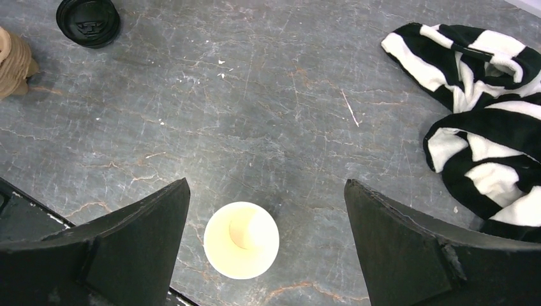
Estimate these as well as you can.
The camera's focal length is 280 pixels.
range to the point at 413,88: 0.461 metres
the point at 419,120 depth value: 0.453 metres
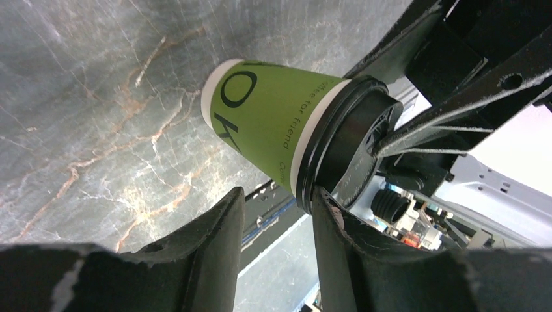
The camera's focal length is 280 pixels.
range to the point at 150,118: 0.179 metres
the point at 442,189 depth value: 0.399 metres
